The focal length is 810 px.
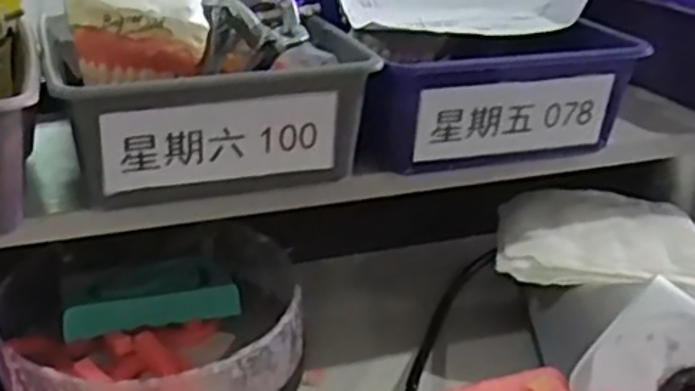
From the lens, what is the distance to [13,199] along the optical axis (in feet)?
1.14

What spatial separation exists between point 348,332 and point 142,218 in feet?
0.68

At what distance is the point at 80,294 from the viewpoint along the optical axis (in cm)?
49.9

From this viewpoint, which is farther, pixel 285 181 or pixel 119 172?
pixel 285 181

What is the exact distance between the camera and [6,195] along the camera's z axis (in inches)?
13.49

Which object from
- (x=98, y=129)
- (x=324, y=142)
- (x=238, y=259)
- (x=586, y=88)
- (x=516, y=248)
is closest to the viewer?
(x=98, y=129)

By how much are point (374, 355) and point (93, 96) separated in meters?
0.27

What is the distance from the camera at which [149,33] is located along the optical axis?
372mm

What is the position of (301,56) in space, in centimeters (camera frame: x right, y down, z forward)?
(-2.4, -7.4, 42.5)

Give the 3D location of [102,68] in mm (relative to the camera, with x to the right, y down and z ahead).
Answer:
(-120, -63, 383)

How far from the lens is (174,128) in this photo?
369mm

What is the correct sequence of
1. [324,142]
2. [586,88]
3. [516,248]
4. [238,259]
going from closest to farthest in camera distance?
[324,142] < [586,88] < [516,248] < [238,259]

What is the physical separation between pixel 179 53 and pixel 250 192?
0.256 ft

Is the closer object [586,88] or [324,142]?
[324,142]

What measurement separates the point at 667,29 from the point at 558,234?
0.591 ft

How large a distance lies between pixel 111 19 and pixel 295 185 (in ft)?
0.40

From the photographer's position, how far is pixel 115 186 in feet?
1.21

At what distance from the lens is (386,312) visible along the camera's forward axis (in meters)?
0.58

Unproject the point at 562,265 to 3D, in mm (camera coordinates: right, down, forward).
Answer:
(121, 40, 476)

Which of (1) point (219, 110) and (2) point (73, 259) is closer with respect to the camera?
(1) point (219, 110)

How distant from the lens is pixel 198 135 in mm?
375

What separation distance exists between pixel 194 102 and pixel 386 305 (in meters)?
0.27

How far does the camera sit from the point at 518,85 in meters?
0.43
